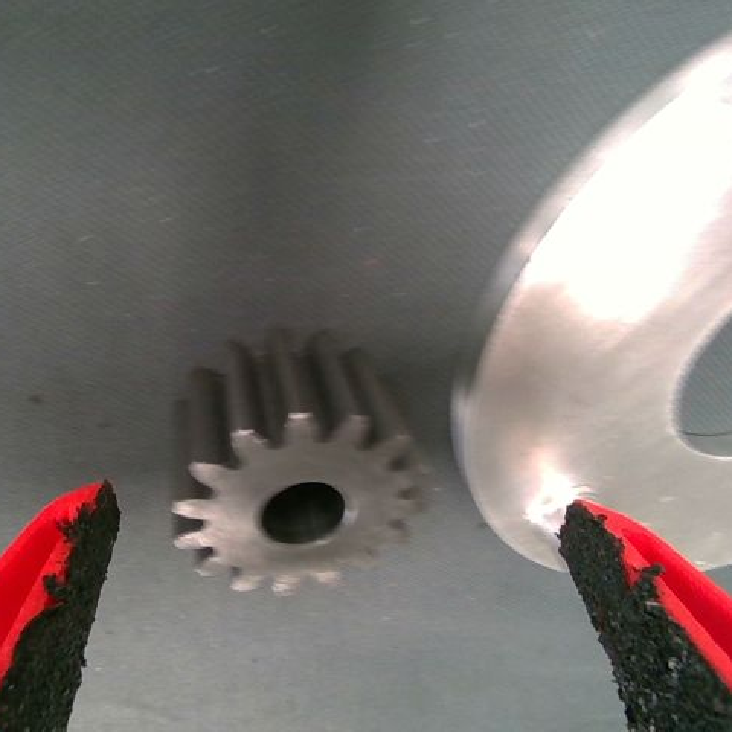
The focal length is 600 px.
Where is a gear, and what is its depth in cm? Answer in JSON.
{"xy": [308, 473], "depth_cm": 9.1}
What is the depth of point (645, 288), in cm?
10.3
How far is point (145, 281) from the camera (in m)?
0.095
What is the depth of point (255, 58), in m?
0.079
